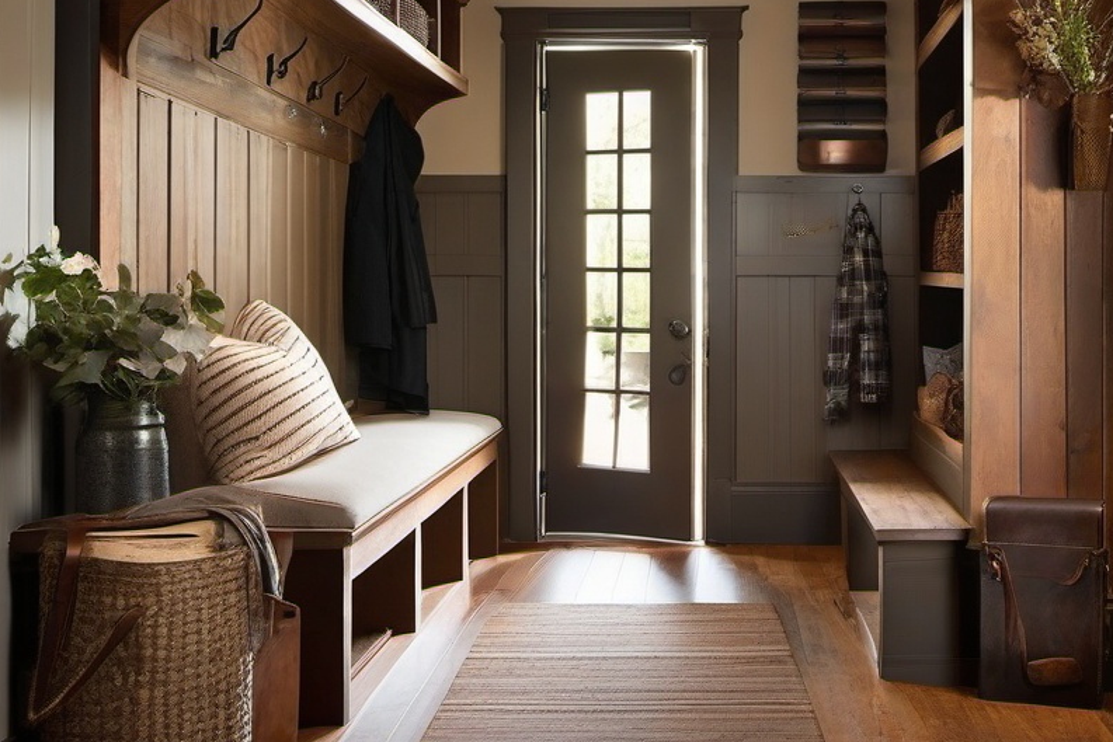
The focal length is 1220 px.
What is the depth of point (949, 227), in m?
4.219
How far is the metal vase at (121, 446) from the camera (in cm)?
266.6
